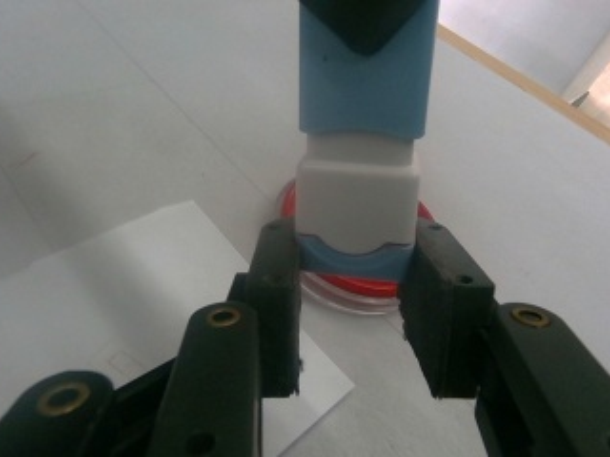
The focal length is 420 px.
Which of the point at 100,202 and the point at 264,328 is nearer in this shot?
the point at 264,328

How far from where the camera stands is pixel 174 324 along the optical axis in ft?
0.488

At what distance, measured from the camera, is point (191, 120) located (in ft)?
0.747

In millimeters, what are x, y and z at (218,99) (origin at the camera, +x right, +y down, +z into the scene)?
(-52, -77, 247)

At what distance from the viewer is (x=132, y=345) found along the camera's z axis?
0.140 m

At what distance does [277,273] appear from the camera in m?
0.078

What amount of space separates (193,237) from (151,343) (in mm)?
50

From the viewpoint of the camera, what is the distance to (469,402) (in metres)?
0.155

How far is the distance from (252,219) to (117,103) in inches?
4.09

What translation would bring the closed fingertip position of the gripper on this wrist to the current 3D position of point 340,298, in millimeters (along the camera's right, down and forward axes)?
(3, 20, 55)

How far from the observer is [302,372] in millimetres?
150

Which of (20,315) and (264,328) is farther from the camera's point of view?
(20,315)

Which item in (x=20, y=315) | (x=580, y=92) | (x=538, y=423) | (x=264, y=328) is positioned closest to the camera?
(x=538, y=423)

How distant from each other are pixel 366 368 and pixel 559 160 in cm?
24.3

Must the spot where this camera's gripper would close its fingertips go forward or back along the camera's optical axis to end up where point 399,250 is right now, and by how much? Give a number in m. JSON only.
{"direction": "back", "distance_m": 0.020}

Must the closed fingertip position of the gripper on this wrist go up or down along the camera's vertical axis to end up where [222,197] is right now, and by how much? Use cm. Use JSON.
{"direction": "up", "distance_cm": 2.3}

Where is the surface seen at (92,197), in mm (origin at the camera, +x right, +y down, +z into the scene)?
(-91, -13, 178)

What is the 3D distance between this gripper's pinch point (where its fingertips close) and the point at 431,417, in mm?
79

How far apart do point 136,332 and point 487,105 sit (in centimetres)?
31.0

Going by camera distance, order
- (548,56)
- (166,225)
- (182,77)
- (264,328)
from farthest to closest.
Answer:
(548,56), (182,77), (166,225), (264,328)

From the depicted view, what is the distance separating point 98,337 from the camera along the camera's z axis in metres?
0.139

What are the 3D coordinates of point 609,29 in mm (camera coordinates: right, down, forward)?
(976, -640, 1299)

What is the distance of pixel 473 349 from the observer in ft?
0.245

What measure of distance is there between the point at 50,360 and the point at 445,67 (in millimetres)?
358

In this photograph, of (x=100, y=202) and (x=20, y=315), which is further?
(x=100, y=202)

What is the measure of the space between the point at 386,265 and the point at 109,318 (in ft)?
0.337

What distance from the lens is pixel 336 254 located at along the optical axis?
0.305ft
